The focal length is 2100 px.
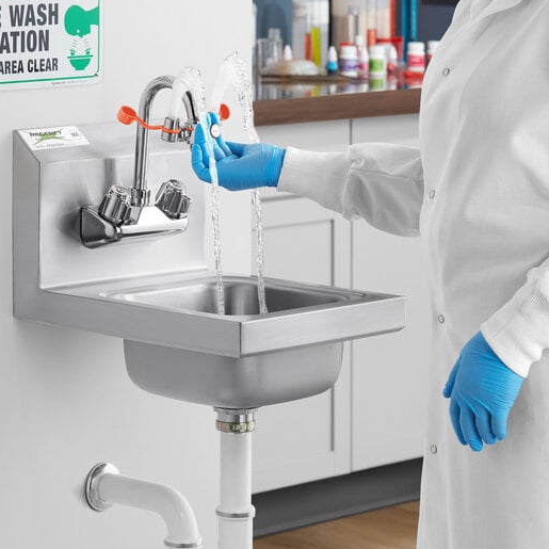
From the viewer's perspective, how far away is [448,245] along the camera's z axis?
2.45 meters

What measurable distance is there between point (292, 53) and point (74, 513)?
2746mm

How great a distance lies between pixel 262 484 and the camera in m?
4.36

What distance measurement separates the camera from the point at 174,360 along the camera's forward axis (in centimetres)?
267

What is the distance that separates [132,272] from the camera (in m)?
2.89

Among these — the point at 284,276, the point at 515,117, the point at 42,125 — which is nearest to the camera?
the point at 515,117

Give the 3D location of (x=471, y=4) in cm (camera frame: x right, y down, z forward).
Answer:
(24, -33, 257)

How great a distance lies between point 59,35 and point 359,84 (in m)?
2.12

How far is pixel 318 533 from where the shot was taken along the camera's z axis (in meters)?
4.62

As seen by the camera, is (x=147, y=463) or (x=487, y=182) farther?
(x=147, y=463)

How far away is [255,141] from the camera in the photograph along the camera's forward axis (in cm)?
300

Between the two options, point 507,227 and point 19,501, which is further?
point 19,501

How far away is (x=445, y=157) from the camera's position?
2.51 m

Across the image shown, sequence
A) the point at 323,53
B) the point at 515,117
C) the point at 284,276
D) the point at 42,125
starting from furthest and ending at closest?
the point at 323,53, the point at 284,276, the point at 42,125, the point at 515,117

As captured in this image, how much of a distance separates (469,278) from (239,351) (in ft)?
0.92

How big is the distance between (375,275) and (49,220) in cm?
190

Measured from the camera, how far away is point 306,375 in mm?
2680

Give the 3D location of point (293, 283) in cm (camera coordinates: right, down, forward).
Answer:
(3, 1, 290)

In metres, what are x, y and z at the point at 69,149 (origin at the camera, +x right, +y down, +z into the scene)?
(-0.27, -0.16, 2.75)

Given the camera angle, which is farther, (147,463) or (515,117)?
(147,463)

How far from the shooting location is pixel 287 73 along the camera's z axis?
514cm

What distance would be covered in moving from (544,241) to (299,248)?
6.62 feet

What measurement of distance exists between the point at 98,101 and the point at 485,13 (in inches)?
24.7
